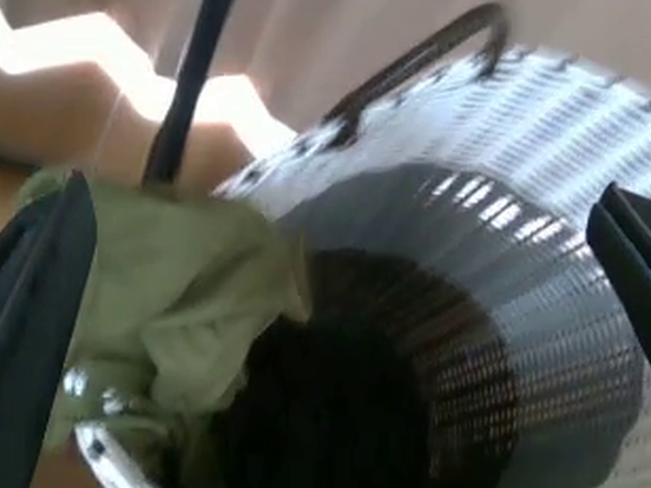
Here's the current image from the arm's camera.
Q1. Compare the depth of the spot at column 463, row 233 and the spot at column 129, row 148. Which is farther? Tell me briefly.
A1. The spot at column 129, row 148, I'd say.

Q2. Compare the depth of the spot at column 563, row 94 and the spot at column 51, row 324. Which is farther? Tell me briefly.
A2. The spot at column 563, row 94, I'd say.

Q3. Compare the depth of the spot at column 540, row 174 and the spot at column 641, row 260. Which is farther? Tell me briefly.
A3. The spot at column 540, row 174, I'd say.

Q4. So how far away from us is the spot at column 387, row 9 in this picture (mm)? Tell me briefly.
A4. Looks like 645 millimetres.

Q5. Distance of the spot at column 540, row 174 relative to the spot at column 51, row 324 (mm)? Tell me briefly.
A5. Straight line: 476 millimetres.

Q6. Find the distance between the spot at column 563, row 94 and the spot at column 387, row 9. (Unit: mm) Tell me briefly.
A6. About 236 millimetres, straight-line.

